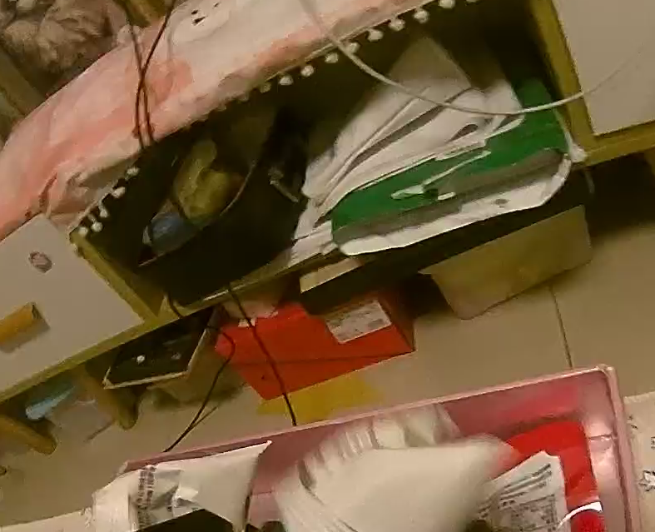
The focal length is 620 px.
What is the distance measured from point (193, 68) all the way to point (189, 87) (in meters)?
0.022

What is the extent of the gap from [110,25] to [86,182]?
0.283 metres

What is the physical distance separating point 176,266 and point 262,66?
0.244m

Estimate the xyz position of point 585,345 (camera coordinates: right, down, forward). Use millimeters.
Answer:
(283, 80, 637)

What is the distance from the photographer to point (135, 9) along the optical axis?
735 mm

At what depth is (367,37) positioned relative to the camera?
510 millimetres

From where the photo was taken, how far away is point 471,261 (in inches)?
27.42

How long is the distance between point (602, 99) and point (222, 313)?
1.666ft

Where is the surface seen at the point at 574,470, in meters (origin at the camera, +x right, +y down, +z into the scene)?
(0.088, 0.070, 0.198)

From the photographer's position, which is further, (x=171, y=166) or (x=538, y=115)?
(x=171, y=166)

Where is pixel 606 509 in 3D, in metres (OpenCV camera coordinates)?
(0.097, 0.082, 0.187)

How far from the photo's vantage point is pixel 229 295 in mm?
708

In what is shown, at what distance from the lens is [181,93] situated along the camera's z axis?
56.3cm

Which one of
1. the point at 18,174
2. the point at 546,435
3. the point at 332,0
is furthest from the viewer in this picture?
the point at 18,174

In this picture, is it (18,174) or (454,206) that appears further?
(18,174)

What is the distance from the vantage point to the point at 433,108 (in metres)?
0.593

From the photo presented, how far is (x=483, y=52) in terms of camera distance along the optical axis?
0.628 metres

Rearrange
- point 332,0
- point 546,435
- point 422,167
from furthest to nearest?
point 422,167 → point 332,0 → point 546,435

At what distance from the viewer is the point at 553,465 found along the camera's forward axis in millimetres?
205

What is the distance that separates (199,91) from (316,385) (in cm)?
41.2

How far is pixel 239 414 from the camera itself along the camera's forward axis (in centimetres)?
83.1

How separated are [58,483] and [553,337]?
0.819 metres
